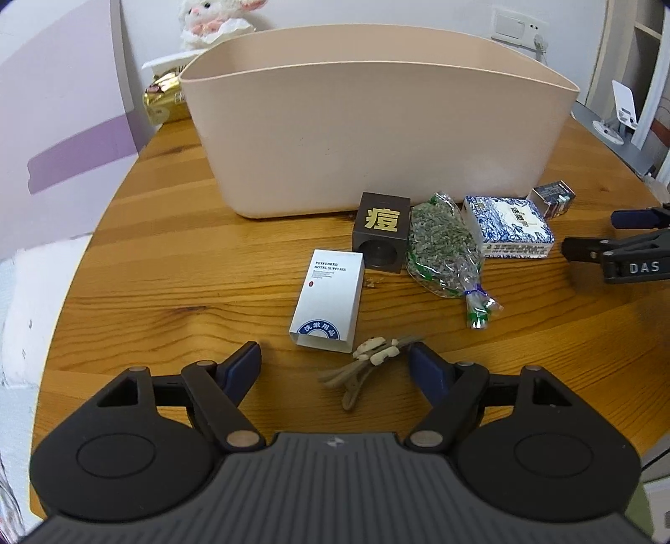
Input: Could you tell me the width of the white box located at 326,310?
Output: Around 3.3 cm
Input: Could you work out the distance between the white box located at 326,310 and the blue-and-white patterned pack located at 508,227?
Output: Around 13.8 cm
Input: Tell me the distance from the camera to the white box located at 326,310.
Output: Around 16.6 cm
